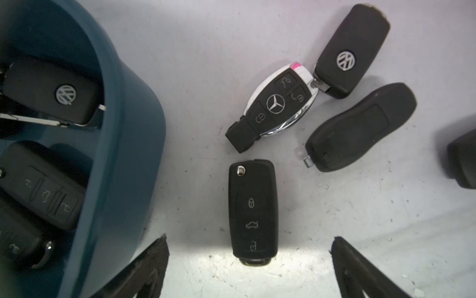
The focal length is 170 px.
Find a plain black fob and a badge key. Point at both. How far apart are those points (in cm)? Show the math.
Plain black fob: at (360, 126), depth ≈ 10.9 cm
Badge key: at (353, 51), depth ≈ 11.4 cm
Difference across the image ≈ 4.9 cm
Depth difference = 11.4 - 10.9 = 0.5 cm
Straight-line distance = √(difference across the image² + depth difference²) = √(4.9² + 0.5²) = 4.9 cm
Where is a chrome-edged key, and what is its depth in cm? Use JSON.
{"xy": [278, 103], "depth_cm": 11.4}
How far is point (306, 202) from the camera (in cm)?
12.6
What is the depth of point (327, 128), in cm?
11.1
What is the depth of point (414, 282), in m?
0.126
